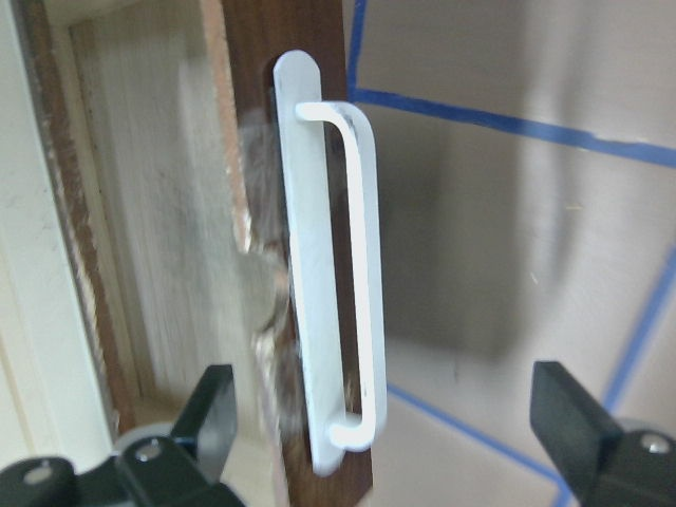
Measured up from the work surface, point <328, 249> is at 15 cm.
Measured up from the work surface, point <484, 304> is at 0 cm.
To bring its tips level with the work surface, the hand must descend 20 cm.
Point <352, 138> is 16 cm above the work surface.
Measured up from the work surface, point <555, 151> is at 0 cm.
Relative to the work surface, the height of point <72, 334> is 21 cm.
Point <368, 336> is 16 cm above the work surface.
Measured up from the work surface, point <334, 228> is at 15 cm.
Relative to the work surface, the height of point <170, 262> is 11 cm.
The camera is 32 cm above the work surface.
